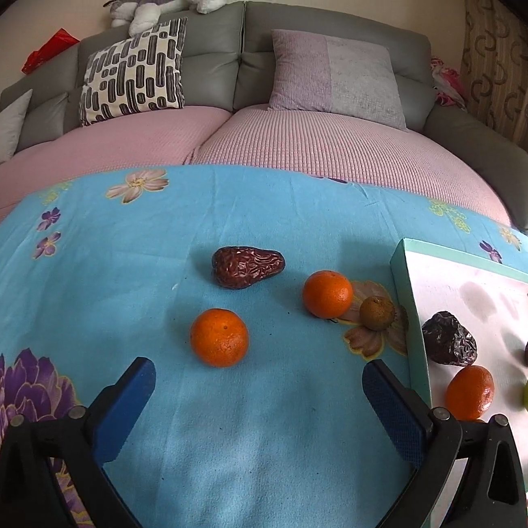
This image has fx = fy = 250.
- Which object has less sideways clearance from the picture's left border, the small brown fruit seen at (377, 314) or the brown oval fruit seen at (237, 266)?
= the brown oval fruit
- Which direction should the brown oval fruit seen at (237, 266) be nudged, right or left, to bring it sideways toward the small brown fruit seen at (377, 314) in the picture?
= right
